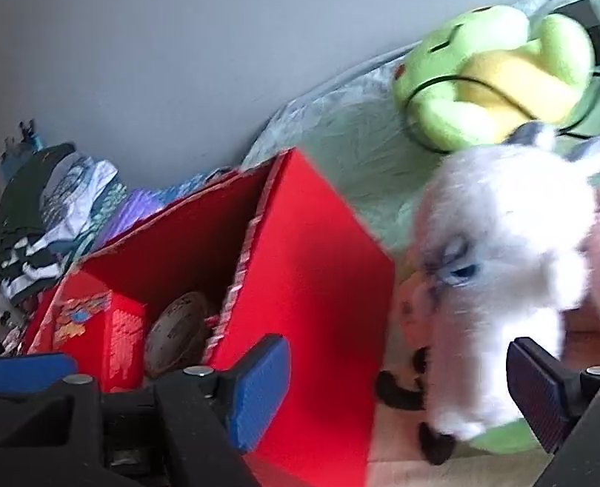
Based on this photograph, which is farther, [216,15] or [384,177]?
[216,15]

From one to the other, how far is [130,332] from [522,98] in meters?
0.353

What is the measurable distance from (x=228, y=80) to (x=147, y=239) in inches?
17.05

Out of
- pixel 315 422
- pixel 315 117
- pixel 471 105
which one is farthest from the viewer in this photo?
pixel 315 117

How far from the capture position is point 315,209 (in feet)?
1.161

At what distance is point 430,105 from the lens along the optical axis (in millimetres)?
379

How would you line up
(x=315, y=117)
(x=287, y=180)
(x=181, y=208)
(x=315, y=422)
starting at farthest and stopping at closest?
(x=315, y=117), (x=181, y=208), (x=287, y=180), (x=315, y=422)

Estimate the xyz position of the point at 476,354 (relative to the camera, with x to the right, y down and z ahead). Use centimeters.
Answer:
(6.2, 4.0, 18.9)

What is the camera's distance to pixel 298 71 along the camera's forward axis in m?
0.756

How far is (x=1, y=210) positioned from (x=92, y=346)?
65.6cm

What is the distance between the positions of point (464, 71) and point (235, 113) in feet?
1.726

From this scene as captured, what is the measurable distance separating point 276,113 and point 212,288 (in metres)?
0.394

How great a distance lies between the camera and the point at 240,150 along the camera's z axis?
932mm

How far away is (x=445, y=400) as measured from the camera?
20.3 cm

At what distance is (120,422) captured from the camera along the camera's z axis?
0.089 metres

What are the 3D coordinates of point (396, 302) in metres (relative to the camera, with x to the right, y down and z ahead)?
(0.069, 0.043, 0.393)

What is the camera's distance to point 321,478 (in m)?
0.284

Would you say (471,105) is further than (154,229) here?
No

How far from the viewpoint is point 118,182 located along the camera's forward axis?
1.032m

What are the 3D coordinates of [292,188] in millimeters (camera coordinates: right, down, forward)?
(-4, -34, 340)

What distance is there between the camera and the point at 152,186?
3.651 feet

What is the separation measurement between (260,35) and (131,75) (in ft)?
0.916

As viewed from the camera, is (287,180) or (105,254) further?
(105,254)
